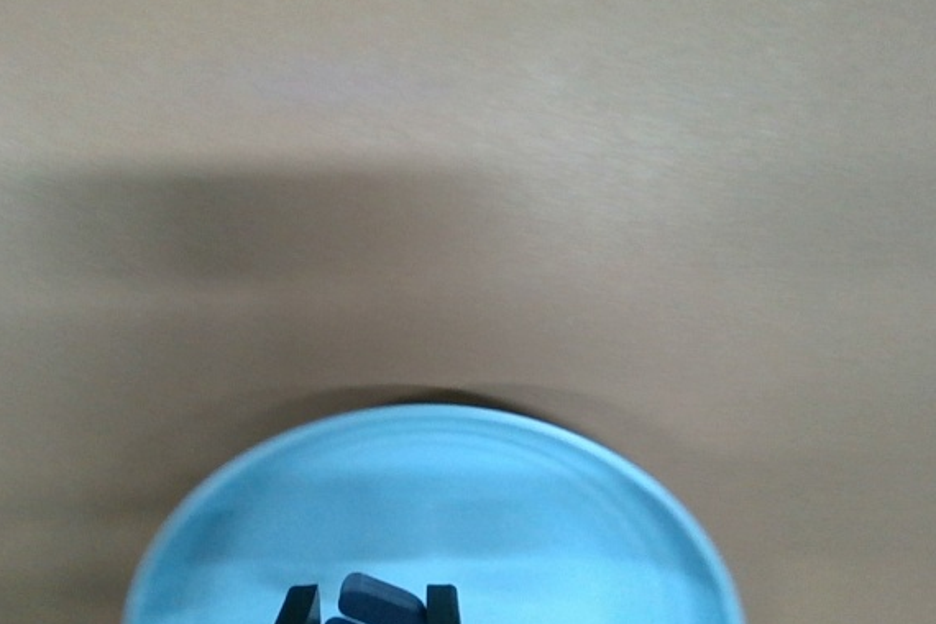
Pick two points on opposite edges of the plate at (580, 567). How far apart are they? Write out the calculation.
Real size ≈ 17.1 cm
Edge pixels: (158, 534), (736, 592)
Apparent size = √((736 − 158)² + (592 − 534)²) = 581 px
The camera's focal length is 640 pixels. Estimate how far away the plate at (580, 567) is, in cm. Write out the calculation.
Depth = focal length × real size ÷ apparent size = 640 × 17.1 ÷ 581 = 18.8 cm
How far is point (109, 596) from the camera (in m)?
0.22
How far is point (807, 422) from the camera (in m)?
0.20
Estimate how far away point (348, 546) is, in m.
0.21
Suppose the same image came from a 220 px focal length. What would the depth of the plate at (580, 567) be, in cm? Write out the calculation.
Depth = focal length × real size ÷ apparent size = 220 × 17.1 ÷ 581 = 6.5 cm
